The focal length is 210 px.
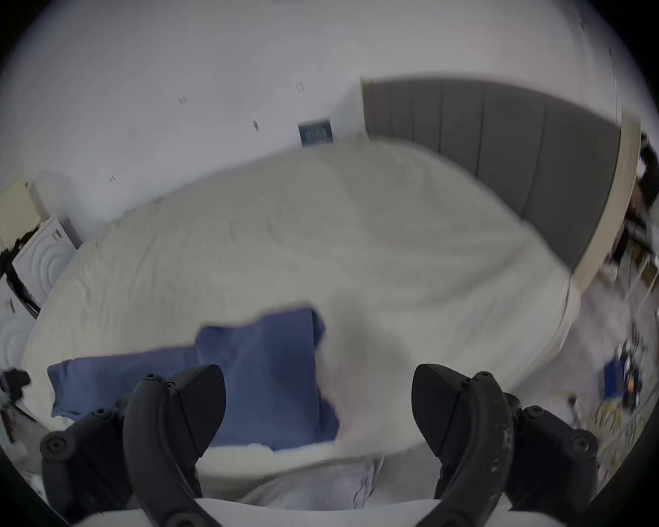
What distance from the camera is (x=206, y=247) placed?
1.452ft

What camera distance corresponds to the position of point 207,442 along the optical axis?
61mm

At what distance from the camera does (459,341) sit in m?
0.236

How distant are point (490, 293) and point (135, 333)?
0.621 meters

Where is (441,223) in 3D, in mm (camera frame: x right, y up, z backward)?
(222, 79, -386)

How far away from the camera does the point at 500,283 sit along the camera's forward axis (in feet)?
0.897

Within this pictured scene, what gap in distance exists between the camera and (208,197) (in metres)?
0.691

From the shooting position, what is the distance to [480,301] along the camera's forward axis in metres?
0.264

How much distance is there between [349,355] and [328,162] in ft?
2.229

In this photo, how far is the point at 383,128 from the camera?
2.696 feet

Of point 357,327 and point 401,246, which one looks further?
point 401,246

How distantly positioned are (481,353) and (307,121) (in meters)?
1.232

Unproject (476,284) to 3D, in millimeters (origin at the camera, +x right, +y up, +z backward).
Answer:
(229, -31, -283)

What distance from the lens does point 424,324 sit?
0.260 m

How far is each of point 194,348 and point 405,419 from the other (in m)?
0.301

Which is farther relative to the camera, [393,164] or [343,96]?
[343,96]

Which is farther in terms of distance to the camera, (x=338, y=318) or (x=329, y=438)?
(x=338, y=318)

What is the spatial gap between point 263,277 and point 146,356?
0.837ft

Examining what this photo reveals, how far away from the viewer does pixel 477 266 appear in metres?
0.303

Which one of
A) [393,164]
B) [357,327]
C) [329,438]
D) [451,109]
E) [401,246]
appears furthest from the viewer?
[393,164]

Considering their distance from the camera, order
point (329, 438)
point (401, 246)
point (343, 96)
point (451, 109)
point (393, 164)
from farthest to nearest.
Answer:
1. point (343, 96)
2. point (393, 164)
3. point (451, 109)
4. point (401, 246)
5. point (329, 438)

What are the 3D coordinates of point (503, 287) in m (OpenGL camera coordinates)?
(0.280, -0.036, -0.268)

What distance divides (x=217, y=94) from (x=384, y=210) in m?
1.064
